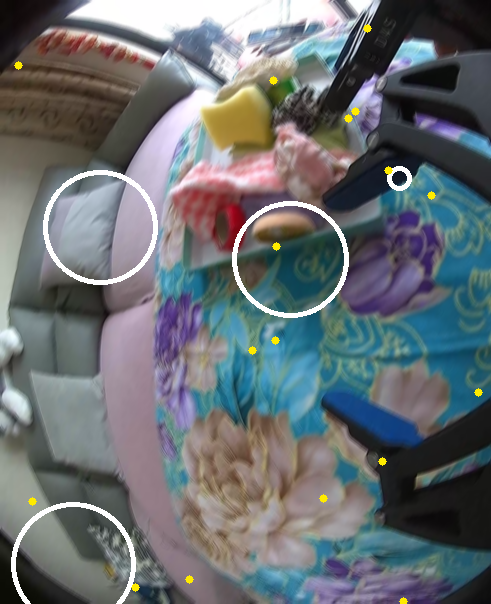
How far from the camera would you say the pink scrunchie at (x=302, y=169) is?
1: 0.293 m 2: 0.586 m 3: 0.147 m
3
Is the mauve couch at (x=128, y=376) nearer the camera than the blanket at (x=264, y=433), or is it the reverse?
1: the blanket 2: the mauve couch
1
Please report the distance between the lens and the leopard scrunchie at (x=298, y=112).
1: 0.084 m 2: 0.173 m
2
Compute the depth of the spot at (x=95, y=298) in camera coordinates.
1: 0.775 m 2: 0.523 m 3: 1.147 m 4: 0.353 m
1
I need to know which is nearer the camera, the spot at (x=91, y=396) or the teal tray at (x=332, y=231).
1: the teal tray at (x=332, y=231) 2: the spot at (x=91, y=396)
1
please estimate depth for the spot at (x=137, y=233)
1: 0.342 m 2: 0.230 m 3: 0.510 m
3
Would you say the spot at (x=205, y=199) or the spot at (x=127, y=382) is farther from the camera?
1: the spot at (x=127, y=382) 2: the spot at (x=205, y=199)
1
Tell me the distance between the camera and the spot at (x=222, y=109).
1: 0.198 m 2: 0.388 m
1
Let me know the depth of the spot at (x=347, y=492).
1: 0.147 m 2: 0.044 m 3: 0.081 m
1
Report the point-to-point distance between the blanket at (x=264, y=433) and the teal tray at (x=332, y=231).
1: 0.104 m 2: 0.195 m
2
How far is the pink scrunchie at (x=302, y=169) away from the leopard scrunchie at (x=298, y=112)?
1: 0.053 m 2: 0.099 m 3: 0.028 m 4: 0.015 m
2
